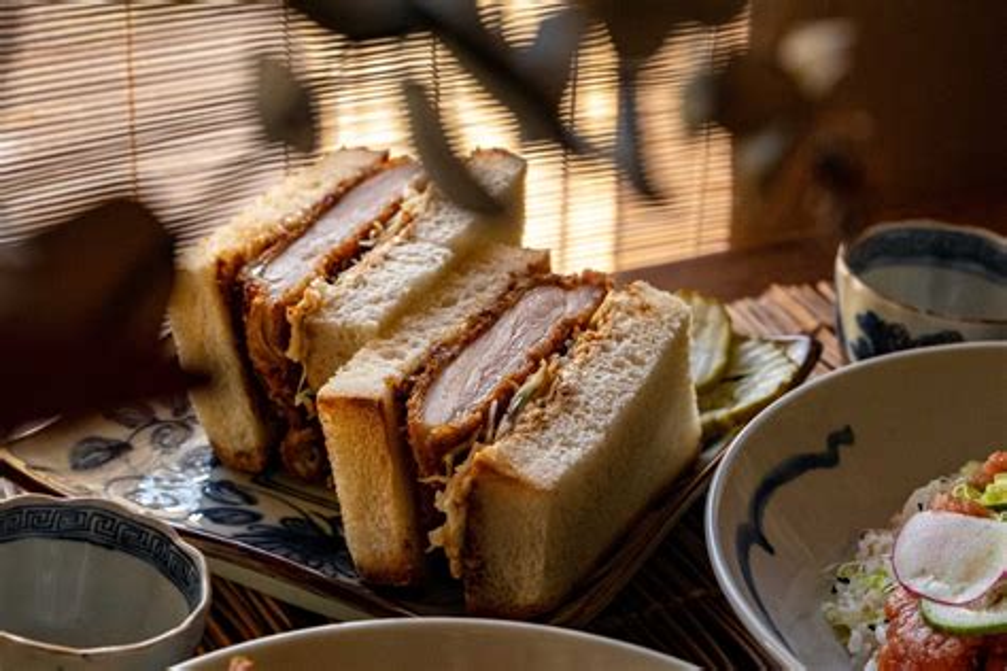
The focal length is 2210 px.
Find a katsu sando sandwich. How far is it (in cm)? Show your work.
Location: (513, 438)
Endpoints: (347, 523), (687, 345)
Apparent size = √((687 − 347)² + (523 − 345)²) = 384 px
Actual size ≈ 10.8 cm
Distance = focal length × actual size ÷ apparent size = 2210 × 10.8 ÷ 384 = 62.2 cm
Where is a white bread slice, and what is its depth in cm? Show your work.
Location: (381, 415)
Endpoints: (355, 563), (491, 245)
Apparent size = √((491 − 355)² + (563 − 245)²) = 346 px
Actual size ≈ 9.7 cm
Distance = focal length × actual size ÷ apparent size = 2210 × 9.7 ÷ 346 = 62.0 cm
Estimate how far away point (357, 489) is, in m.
0.621
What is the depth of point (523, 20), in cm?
30.6
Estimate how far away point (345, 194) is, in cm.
70.1
